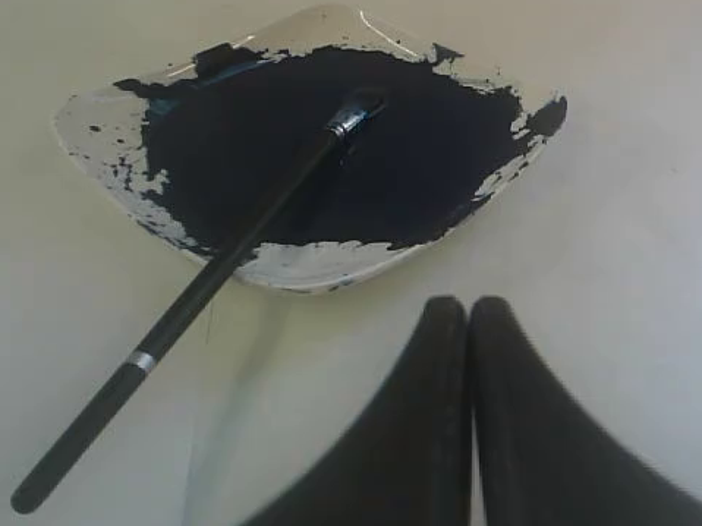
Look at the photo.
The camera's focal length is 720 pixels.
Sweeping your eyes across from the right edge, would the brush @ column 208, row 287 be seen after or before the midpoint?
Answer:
after
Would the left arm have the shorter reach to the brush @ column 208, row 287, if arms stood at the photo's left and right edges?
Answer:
yes
